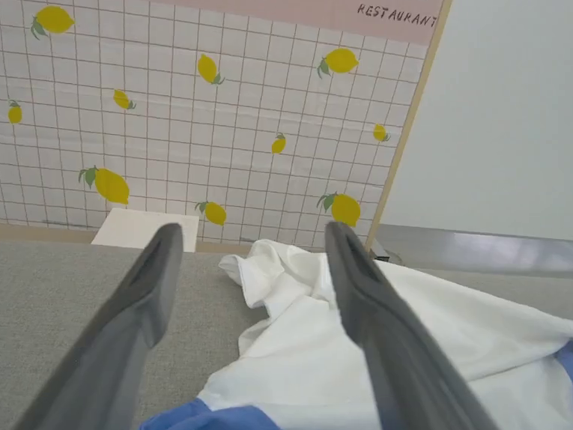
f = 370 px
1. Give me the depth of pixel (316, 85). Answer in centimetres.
About 80.9 cm from the camera.
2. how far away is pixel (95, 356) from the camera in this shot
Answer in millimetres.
Maybe 66 mm.
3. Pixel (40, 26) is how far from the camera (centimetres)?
I'd say 65.4 cm.
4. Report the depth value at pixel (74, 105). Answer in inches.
Roughly 29.1 in.
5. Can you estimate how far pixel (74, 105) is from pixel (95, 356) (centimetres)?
Around 83.7 cm.
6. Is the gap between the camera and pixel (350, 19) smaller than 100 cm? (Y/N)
Y
